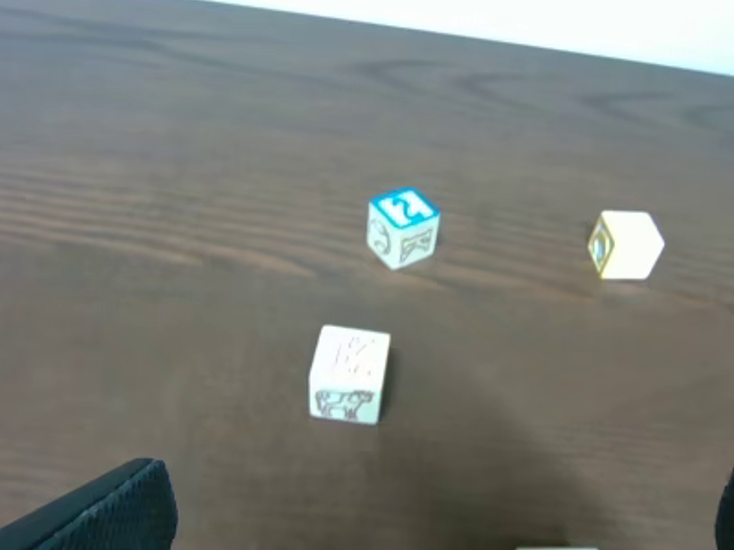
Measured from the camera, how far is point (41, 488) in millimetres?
241

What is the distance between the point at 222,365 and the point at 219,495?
0.209 ft

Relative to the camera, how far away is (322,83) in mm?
481

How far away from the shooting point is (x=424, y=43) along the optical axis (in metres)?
0.550

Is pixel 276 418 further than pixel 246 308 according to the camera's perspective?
No

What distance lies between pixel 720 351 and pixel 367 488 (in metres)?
0.208

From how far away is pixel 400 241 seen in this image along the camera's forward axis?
320 millimetres

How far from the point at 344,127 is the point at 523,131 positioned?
5.44 inches

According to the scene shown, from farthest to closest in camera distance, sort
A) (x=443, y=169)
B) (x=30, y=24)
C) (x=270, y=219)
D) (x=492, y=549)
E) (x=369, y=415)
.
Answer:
(x=30, y=24), (x=443, y=169), (x=270, y=219), (x=369, y=415), (x=492, y=549)

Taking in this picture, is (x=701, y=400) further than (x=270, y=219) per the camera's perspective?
No

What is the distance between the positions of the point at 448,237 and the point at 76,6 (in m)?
0.404

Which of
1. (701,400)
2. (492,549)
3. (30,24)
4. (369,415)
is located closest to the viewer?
(492,549)

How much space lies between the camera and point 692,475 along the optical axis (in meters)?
0.252

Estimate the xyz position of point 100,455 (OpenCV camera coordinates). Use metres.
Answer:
(-0.106, 0.073, 0.251)

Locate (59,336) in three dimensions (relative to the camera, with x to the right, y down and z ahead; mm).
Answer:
(-140, 28, 292)

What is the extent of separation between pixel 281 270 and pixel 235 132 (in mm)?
138

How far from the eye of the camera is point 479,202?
38.4 cm

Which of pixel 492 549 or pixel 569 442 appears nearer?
pixel 492 549

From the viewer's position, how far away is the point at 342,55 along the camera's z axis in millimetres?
518

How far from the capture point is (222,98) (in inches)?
17.84

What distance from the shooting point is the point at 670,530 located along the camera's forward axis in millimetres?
234

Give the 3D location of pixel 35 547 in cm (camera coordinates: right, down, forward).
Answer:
(-3.6, 3.0, 7.0)

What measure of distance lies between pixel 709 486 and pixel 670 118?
0.353 meters
